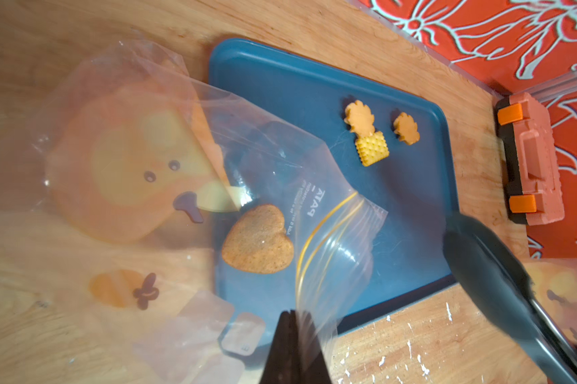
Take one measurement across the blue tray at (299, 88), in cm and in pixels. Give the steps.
Actual span ≈ 33.0 cm
Edge pixels: (305, 58), (428, 294)
Span in pixels = √((428 − 305)² + (294 − 58)²) = 266 px
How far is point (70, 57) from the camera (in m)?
0.155
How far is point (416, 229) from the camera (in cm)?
32.1
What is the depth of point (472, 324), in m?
0.375
